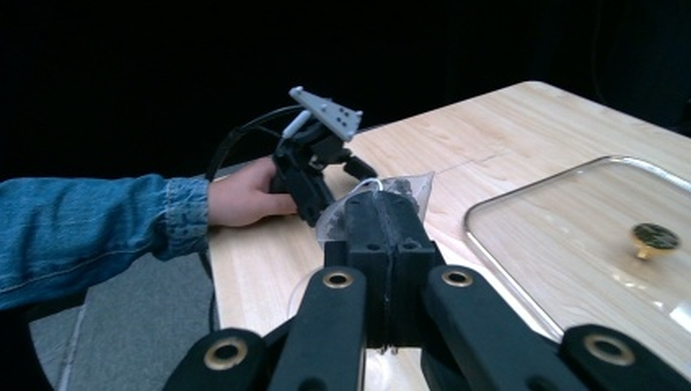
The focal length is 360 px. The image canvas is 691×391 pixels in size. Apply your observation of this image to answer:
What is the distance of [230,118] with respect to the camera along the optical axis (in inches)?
42.30

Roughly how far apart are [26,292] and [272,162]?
260 mm

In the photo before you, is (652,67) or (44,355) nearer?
(44,355)

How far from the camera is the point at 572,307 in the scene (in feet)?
0.959

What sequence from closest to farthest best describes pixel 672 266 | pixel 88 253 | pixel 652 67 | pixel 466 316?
pixel 466 316 < pixel 672 266 < pixel 88 253 < pixel 652 67

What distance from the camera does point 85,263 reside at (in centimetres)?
35.2

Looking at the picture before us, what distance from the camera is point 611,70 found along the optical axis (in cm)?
132.2

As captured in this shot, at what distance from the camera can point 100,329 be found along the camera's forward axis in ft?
3.587

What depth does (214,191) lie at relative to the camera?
0.386 m

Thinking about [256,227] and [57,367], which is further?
[57,367]

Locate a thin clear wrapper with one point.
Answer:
(400, 191)

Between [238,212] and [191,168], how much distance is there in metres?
0.809

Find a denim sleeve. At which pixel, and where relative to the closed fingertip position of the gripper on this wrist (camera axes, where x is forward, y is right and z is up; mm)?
(88, 228), offset (231, -259, -26)

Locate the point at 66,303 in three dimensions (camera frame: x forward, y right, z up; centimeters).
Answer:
(118.9, -94.3, -36.8)

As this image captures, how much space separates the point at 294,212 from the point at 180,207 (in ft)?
0.391

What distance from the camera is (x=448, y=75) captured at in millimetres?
1409

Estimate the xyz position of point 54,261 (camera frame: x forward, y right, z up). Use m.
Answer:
(0.334, -0.276, -0.063)

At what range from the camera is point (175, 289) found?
1184mm

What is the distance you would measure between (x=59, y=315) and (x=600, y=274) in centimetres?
147.6
